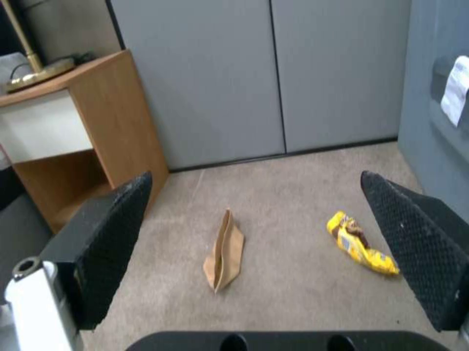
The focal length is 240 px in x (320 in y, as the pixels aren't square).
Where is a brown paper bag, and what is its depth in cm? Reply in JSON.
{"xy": [222, 264], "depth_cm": 64.7}
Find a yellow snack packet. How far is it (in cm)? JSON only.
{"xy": [342, 227], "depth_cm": 62.1}
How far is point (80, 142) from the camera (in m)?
0.726
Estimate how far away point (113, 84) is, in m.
0.825
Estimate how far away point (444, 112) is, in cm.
47.4
